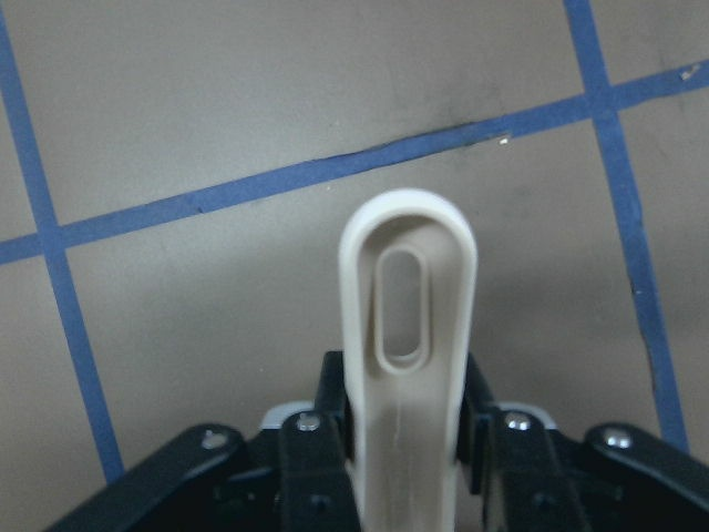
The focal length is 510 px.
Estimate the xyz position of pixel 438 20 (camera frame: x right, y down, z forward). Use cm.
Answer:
(3.1, -9.7, 20.4)

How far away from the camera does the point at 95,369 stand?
21.9 centimetres

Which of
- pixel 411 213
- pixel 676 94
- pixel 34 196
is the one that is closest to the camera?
pixel 411 213

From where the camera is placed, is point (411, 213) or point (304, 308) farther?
point (304, 308)

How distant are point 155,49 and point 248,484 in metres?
0.185

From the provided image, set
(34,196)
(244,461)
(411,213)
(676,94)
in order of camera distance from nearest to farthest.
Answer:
1. (244,461)
2. (411,213)
3. (676,94)
4. (34,196)

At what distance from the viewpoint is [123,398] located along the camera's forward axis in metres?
0.218

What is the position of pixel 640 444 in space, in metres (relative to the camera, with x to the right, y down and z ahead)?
(0.056, 0.036, 0.101)

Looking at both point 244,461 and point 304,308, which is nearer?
point 244,461

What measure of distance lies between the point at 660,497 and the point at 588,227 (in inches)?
5.01

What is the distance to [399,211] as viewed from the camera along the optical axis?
0.404 feet

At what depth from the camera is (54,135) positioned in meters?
0.218

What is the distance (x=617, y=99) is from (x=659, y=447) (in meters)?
0.146

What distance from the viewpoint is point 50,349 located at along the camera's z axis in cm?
22.0

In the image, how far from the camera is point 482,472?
0.117 meters

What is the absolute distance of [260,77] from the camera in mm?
211

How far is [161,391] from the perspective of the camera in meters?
0.217

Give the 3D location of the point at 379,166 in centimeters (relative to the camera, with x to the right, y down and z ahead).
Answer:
(0.8, -4.0, 20.8)

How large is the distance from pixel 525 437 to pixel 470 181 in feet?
0.407

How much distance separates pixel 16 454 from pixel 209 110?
6.77 inches

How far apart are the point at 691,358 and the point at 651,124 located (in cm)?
9.3

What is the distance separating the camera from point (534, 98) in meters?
0.201

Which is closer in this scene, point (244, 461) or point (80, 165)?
point (244, 461)
